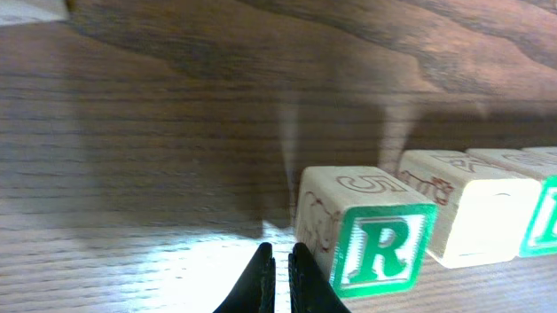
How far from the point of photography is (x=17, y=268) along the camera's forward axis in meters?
0.085

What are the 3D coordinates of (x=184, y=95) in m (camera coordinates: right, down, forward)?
(-0.027, -0.017, 0.082)

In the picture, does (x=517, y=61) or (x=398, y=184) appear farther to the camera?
(x=517, y=61)

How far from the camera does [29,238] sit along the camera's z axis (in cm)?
8.3

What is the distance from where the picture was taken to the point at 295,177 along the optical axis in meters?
0.100

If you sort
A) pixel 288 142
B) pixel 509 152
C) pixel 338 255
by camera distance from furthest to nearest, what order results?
pixel 509 152, pixel 288 142, pixel 338 255

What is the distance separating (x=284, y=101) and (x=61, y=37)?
2.36 inches

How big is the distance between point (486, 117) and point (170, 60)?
119mm

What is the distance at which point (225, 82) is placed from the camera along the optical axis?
0.084 metres

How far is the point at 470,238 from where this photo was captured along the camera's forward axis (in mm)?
88

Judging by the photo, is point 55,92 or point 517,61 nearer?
point 55,92

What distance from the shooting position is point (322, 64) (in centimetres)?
9.0

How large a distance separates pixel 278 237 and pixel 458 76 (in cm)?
8.8

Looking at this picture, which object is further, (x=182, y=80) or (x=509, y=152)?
(x=509, y=152)

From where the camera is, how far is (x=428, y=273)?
0.441 feet

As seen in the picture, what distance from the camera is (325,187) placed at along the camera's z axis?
0.273ft

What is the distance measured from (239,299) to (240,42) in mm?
66

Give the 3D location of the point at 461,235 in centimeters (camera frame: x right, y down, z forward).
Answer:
(5.6, 2.4, 8.7)

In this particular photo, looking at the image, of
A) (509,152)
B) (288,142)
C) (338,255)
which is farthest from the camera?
(509,152)

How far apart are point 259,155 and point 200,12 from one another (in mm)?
44

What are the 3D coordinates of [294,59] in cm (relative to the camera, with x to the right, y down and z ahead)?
(0.5, -2.9, 8.7)

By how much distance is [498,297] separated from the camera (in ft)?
0.513

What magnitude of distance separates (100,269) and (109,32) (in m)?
0.072
